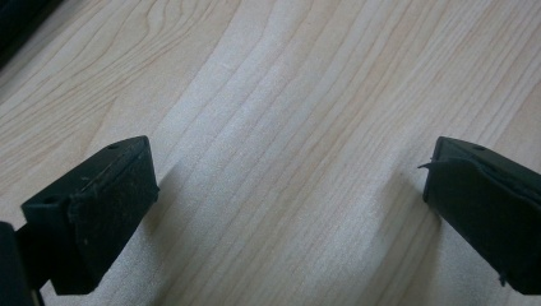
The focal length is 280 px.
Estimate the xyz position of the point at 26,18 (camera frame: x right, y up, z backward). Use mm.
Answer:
(-107, 59, -121)

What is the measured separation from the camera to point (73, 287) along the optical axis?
57 mm

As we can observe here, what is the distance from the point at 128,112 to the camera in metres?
0.107

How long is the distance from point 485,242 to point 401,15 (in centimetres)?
10.7

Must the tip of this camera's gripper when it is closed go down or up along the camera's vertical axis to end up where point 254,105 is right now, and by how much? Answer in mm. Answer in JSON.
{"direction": "up", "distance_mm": 25}

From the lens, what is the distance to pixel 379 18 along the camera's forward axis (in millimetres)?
128

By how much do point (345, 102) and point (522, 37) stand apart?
0.091m

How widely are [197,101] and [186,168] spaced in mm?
28

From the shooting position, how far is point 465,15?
13.0cm

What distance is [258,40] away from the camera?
0.122 metres

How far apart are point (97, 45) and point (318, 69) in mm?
97

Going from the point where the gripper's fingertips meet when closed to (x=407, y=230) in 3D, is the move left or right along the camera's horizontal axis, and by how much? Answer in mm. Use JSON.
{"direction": "right", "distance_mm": 35}

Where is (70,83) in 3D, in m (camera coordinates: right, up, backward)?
(-0.082, 0.028, -0.113)

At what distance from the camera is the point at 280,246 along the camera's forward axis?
3.52 inches

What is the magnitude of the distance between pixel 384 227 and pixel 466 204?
0.027 m

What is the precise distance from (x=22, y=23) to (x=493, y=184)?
0.594 feet

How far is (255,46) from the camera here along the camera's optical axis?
0.396 ft

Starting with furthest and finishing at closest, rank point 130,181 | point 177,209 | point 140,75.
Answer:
point 140,75 > point 177,209 > point 130,181

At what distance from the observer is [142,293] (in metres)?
0.084

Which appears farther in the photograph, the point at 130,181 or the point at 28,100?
the point at 28,100

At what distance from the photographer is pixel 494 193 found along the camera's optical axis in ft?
0.206

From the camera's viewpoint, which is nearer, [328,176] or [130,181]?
[130,181]

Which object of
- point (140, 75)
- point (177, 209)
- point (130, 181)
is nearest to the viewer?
point (130, 181)

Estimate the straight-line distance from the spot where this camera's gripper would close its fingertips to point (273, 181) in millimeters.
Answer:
18

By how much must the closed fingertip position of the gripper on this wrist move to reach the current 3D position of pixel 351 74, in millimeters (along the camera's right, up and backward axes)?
(24, 39, -3)

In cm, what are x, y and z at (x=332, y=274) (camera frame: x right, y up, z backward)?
(2.0, -3.8, -8.6)
